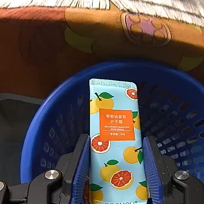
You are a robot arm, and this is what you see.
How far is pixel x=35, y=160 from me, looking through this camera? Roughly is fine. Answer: 6 in
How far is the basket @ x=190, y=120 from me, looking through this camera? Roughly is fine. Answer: 10 in
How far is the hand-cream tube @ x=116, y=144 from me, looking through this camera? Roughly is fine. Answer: 5 in
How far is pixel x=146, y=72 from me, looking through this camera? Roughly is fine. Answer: 9 in
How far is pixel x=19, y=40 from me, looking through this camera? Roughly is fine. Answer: 7 in
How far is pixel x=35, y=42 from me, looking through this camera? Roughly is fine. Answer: 7 in
